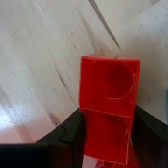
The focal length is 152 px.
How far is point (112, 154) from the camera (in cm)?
8.9
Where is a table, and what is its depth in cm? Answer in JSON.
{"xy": [14, 70], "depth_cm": 13.9}
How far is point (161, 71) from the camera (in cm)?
10.9
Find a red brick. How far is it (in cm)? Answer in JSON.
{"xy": [109, 100], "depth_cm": 8.5}
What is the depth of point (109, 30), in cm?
11.2
